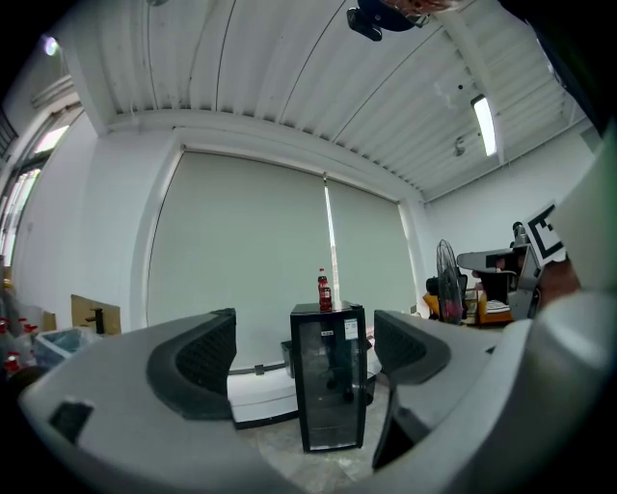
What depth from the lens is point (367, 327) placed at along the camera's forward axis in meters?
1.520

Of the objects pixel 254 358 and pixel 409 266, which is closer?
pixel 254 358

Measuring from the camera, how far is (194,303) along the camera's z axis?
885 millimetres

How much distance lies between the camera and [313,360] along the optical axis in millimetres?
607

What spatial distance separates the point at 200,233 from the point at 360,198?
6.661 feet

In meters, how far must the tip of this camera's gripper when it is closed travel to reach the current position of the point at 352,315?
0.662

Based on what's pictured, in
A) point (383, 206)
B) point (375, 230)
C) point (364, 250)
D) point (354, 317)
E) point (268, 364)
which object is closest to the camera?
point (354, 317)

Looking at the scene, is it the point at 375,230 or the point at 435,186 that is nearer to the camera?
the point at 375,230

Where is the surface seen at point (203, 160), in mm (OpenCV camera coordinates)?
(-1060, -851, 1165)

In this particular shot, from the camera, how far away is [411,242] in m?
2.296

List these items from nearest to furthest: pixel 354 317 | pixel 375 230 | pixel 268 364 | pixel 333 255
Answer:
pixel 354 317 < pixel 268 364 < pixel 333 255 < pixel 375 230

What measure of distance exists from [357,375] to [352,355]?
12.9 cm

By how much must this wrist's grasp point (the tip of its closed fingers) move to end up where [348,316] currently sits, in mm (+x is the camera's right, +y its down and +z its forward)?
(191, 307, 550)

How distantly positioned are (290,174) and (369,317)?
76.99 inches

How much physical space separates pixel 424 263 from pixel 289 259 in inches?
91.47

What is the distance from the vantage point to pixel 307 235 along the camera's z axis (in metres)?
1.467

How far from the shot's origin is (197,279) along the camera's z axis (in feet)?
3.084

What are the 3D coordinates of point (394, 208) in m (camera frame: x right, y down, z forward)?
(1.633, -0.669, 2.463)

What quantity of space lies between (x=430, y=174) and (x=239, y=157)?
3200mm

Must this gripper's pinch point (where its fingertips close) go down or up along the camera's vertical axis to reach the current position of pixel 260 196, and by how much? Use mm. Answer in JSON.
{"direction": "up", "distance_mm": 526}

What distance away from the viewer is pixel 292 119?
1.305 m

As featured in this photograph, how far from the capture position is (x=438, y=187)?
2.469 meters

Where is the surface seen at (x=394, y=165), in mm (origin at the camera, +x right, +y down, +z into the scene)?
(1440, -1315, 2033)

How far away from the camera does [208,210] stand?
1.100 metres

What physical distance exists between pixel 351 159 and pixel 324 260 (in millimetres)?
1443

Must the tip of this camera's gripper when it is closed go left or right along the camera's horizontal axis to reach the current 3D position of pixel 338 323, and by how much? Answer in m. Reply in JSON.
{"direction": "right", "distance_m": 0.142}

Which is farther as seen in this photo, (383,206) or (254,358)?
(383,206)
